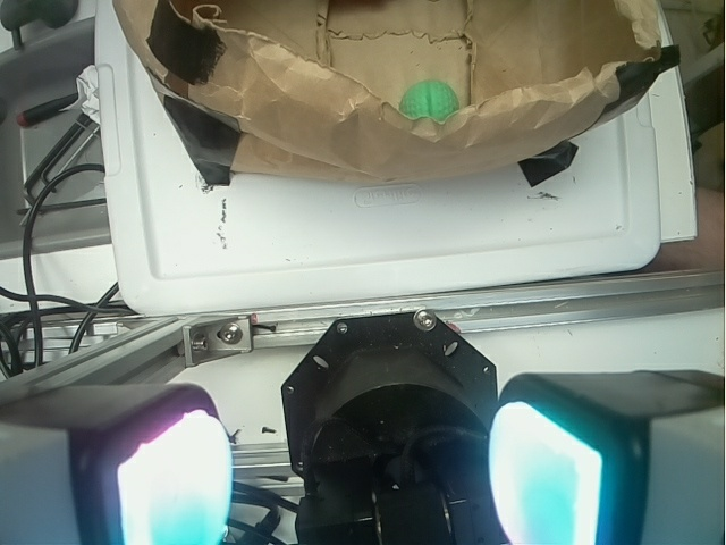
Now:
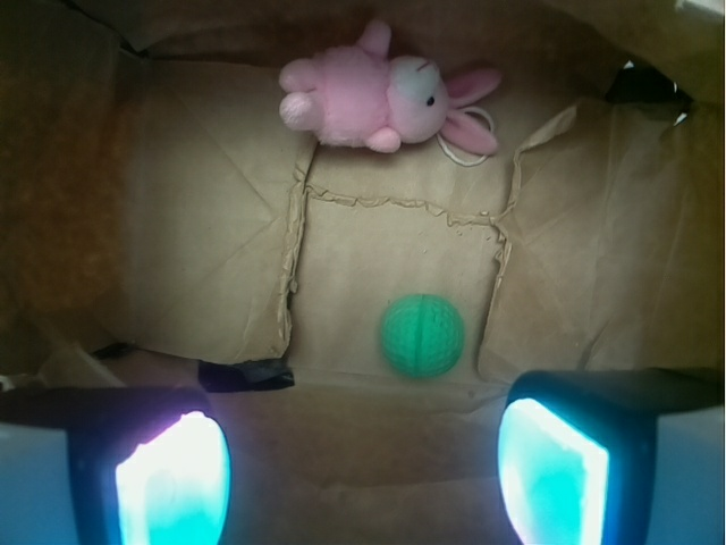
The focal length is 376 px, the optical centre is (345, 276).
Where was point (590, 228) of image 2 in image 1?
[529, 28]
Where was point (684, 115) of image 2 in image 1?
out of view
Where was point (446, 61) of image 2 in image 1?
out of view
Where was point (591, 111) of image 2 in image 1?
out of view
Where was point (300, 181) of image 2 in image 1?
[322, 24]
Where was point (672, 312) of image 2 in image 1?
[592, 59]
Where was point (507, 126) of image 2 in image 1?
out of view
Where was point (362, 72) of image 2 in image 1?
out of view
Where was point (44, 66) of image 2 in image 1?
out of view
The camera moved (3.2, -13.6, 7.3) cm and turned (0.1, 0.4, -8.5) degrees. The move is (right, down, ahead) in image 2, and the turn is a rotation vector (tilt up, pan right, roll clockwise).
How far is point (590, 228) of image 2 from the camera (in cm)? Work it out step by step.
In image 1: (529, 28)
Lens distortion: too large to triangulate
Depth: about 18.8 cm
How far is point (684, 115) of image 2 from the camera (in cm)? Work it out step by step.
In image 1: out of view, so can't triangulate
Depth: about 15.7 cm
